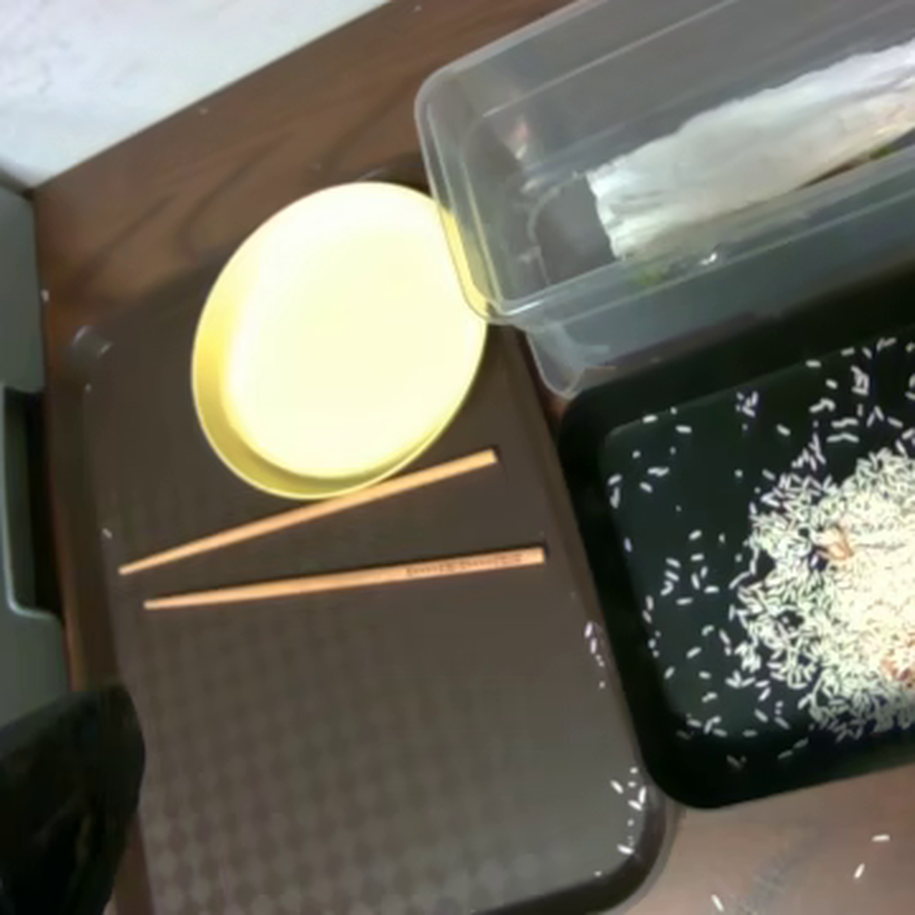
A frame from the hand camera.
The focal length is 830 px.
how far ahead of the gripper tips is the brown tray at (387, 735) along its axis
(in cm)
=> 24.4 cm.
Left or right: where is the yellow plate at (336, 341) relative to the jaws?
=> Left.
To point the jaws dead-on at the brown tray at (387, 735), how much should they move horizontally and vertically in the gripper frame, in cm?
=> Left: 7.6 cm, down: 22.9 cm.
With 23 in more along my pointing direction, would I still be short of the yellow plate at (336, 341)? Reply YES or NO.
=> NO.
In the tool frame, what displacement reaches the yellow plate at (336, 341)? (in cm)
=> Left: 11.9 cm, down: 6.8 cm, forward: 39.0 cm.
